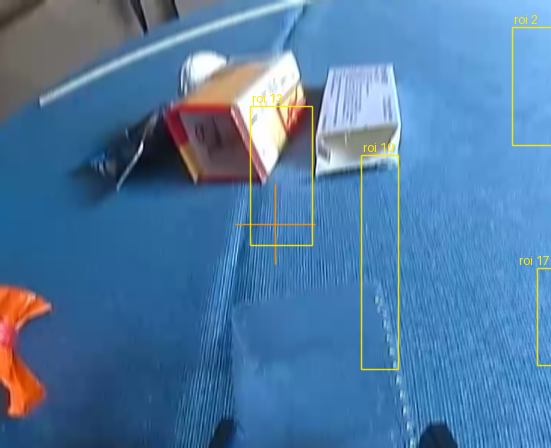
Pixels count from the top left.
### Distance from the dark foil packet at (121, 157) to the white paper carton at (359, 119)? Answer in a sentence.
A string stretched from the white paper carton at (359, 119) to the dark foil packet at (121, 157) would measure 17.1cm.

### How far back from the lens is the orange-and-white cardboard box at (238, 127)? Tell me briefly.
The orange-and-white cardboard box at (238, 127) sits 23.5cm from the camera.

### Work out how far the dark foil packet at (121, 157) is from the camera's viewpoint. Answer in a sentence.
The dark foil packet at (121, 157) is at a depth of 32.0cm.

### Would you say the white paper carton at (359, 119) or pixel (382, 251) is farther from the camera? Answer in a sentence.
Checking the white paper carton at (359, 119) against pixel (382, 251), the farther from the camera turns out to be the white paper carton at (359, 119).

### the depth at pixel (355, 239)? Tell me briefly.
From the lens, pixel (355, 239) is about 20.1cm away.

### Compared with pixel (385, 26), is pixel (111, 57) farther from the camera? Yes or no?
Yes.

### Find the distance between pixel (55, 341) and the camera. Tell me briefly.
Pixel (55, 341) lies at roughly 20.1cm from the camera.

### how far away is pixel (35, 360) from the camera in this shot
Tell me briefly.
The z-distance from the camera to pixel (35, 360) is 19.5cm.

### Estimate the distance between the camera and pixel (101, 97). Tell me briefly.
The estimated depth of pixel (101, 97) from the camera is 46.4cm.

